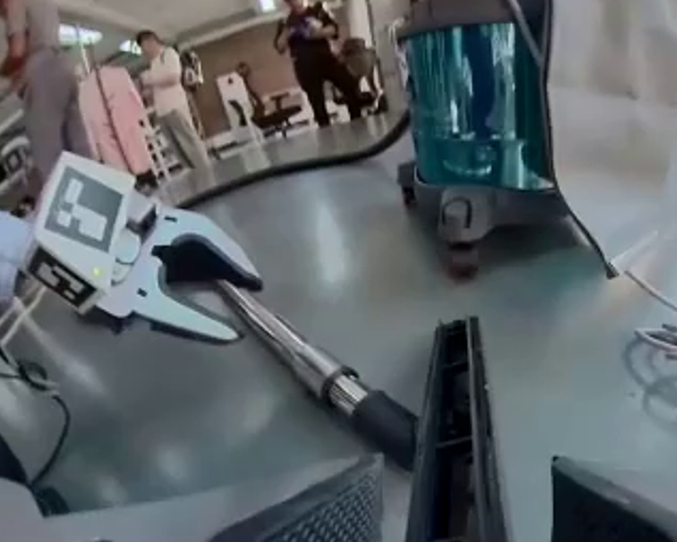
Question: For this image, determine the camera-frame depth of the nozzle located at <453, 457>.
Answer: 12.5 centimeters

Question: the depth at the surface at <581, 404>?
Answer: 21.5 centimeters

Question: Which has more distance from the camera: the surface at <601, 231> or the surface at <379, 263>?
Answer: the surface at <379, 263>

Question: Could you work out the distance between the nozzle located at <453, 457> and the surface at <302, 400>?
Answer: 23.8 centimeters

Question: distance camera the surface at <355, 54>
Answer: 347.1 centimeters

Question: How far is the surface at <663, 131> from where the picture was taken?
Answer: 26.3 centimeters

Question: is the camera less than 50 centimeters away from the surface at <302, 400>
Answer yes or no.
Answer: yes

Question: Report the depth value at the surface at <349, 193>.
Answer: 88.4 centimeters

